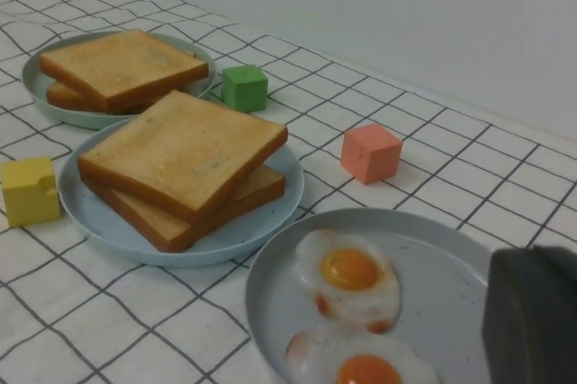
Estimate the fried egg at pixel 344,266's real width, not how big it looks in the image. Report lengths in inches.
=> about 2.9 in
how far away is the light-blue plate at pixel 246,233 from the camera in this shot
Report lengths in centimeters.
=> about 47.4 cm
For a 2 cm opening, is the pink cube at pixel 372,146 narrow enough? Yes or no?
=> no
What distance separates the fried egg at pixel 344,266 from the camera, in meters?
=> about 0.437 m
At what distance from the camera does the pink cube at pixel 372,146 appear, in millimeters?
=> about 525 mm
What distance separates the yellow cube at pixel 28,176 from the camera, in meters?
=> about 0.459 m
